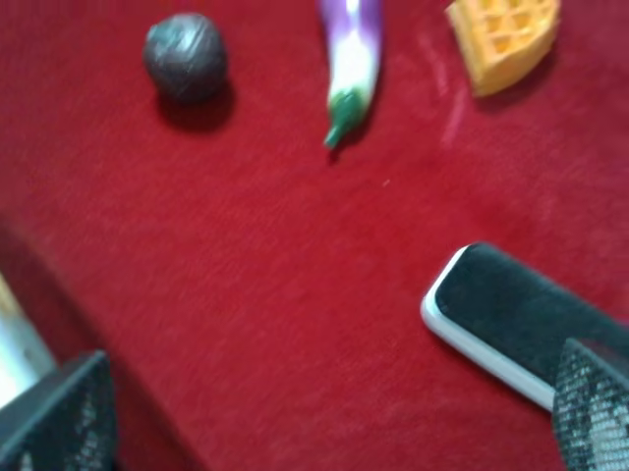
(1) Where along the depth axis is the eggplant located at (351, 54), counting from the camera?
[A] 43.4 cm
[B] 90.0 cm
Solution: A
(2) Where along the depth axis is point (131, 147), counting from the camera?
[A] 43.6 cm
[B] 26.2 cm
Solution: A
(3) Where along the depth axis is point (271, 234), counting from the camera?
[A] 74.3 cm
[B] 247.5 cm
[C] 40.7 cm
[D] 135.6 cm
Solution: C
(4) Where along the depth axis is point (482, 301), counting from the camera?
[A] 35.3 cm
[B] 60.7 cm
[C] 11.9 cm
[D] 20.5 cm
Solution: A
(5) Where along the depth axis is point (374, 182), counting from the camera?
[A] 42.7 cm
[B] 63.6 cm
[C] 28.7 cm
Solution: A
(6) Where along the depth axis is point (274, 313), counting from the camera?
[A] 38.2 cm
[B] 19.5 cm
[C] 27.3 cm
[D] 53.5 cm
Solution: A
